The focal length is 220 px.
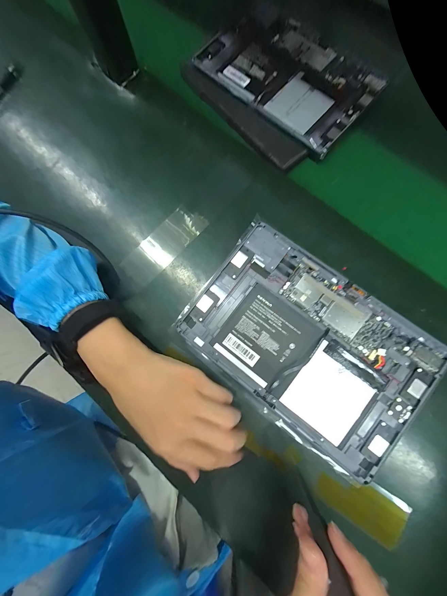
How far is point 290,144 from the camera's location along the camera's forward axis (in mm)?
314

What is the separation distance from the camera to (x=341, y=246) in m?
0.279

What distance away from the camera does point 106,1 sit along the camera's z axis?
0.354 meters

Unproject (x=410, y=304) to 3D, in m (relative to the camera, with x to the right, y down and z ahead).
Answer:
(0.231, 0.008, 0.271)

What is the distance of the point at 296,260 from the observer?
0.259 meters

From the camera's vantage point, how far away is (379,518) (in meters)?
0.234

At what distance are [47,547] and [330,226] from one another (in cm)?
38.7

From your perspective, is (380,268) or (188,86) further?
(188,86)

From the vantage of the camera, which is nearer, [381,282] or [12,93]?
[381,282]

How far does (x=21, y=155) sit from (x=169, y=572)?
614 millimetres

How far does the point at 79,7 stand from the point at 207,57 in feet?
0.635

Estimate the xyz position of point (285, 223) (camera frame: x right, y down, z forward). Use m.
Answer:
(0.082, -0.099, 0.291)

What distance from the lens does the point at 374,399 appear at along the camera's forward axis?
0.231 metres

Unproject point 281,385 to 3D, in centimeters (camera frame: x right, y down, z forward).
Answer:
(6.4, 9.6, 24.0)

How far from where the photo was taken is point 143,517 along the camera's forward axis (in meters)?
0.271

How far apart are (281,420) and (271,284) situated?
14.8 centimetres

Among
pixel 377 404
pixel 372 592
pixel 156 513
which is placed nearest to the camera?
pixel 372 592

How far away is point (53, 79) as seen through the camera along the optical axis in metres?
0.353

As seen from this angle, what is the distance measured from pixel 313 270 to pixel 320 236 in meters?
0.062

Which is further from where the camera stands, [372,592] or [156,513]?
[156,513]

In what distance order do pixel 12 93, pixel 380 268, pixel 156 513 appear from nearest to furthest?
pixel 380 268 → pixel 156 513 → pixel 12 93

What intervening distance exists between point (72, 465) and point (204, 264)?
0.260 m

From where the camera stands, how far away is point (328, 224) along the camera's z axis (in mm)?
286
